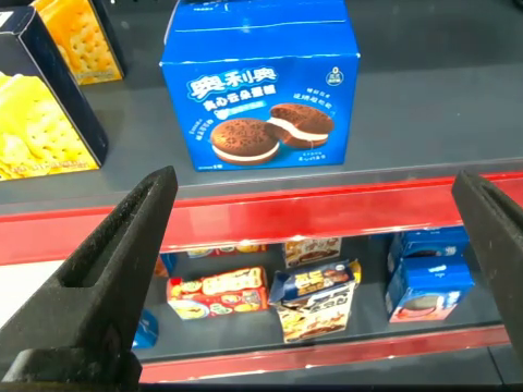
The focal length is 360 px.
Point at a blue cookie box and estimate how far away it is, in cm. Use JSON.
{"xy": [258, 54], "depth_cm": 20.5}
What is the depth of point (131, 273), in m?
0.090
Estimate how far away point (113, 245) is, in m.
0.090
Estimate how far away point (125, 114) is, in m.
0.314
